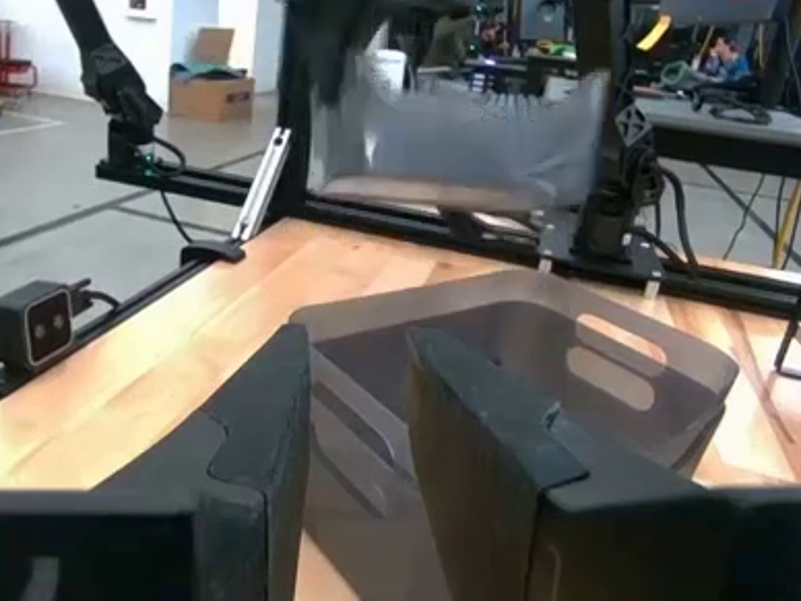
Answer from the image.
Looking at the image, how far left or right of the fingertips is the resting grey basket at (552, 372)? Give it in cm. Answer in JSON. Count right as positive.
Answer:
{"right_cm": 14.5}
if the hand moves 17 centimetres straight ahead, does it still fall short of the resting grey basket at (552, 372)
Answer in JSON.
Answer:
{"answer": true}
